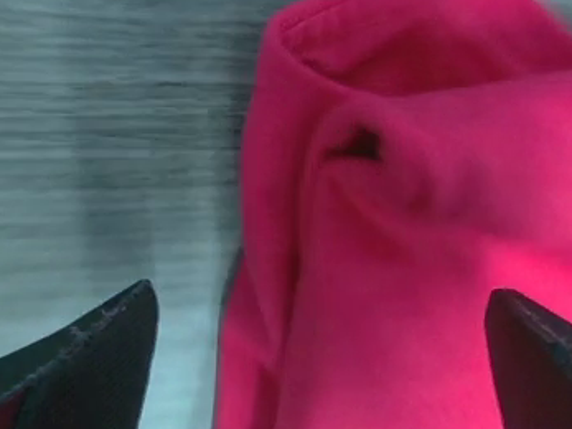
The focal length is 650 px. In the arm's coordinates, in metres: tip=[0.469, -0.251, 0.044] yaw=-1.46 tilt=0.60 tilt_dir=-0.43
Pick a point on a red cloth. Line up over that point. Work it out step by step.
Red cloth: at (447, 150)
Spot straight below the gripper: (322, 290)
Error right in the picture ≈ 0.030 m
Error up in the picture ≈ 0.032 m
Picture right, in the arm's axes = (cos(yaw), sin(yaw)) = (cos(-1.46), sin(-1.46)) = (0.111, -0.994)
Picture up, in the arm's axes = (-sin(yaw), cos(yaw)) = (0.994, 0.111)
Move = error right · picture right + error up · picture up = 0.030 · (0.111, -0.994) + 0.032 · (0.994, 0.111) = (0.035, -0.026) m
New position = tip + move = (0.469, -0.251) + (0.035, -0.026) = (0.504, -0.277) m
Distance to move = √(0.035² + (-0.026)²) = 0.044 m
Lined up before the move (within 0.02 m)? 0.044 ≥ 0.02, so no
